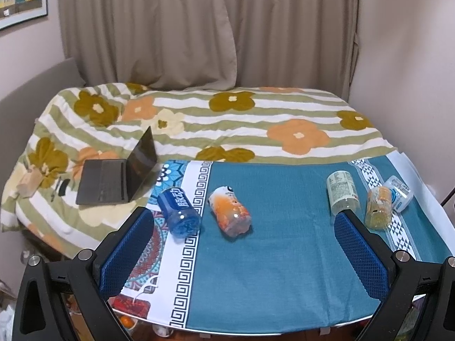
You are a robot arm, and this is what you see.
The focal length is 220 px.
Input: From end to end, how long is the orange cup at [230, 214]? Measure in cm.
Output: 9.8 cm
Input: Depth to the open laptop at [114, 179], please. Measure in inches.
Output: 29.1 in
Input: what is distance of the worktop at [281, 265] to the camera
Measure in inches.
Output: 13.0 in
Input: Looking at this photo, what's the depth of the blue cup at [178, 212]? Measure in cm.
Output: 34.9 cm
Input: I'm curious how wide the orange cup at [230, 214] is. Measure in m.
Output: 0.055 m
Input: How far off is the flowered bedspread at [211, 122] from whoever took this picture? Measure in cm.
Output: 106.6 cm
